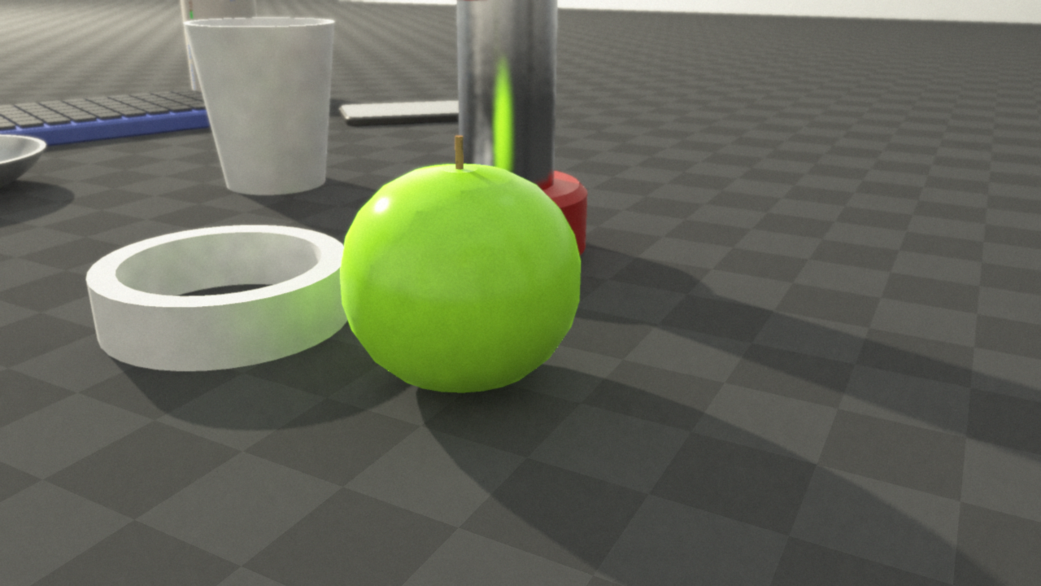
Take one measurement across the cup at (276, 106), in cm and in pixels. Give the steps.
True size ≈ 7.1 cm
Edge pixels: (206, 106), (328, 106)
Size in the image = 328 − 206 = 122 px
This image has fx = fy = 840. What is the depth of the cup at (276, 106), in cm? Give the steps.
Depth = focal length × true size ÷ size in the image = 840 × 7.1 ÷ 122 = 48.9 cm
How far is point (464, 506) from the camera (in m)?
0.221
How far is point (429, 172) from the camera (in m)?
0.264
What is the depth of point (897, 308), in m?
0.351
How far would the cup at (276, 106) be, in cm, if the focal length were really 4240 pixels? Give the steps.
Depth = focal length × true size ÷ size in the image = 4240 × 7.1 ÷ 122 = 246.8 cm
